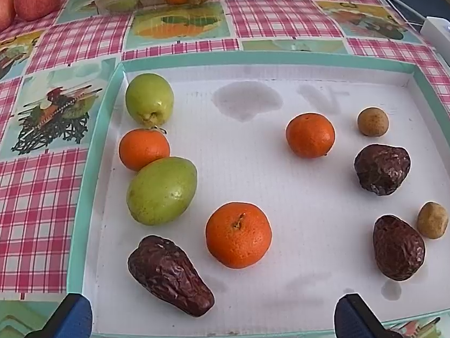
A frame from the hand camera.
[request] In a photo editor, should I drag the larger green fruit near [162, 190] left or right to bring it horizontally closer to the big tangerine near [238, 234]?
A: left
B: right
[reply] B: right
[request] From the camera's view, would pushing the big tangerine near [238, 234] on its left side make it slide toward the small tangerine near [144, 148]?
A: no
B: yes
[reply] A: no
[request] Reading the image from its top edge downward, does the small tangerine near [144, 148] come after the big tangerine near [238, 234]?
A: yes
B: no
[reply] B: no
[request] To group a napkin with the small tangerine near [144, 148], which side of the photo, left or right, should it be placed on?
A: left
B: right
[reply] A: left
